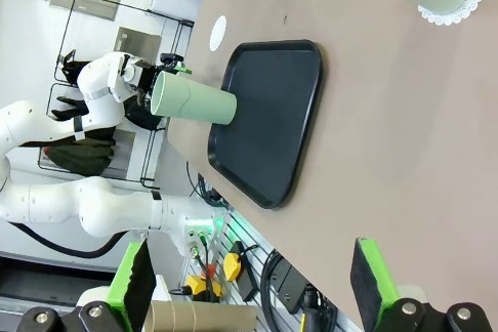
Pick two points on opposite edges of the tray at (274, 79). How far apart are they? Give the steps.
Real span ≈ 26.6 cm
Edges: (244, 193), (282, 41)
Span in the image = √((282 - 244)² + (193 - 41)²) = 157 px
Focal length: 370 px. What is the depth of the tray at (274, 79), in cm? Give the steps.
Distance from the camera = focal length × real span / span in the image = 370 × 26.6 / 157 = 62.7 cm
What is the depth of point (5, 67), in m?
3.648
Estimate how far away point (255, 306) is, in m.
0.830
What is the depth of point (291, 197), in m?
0.531
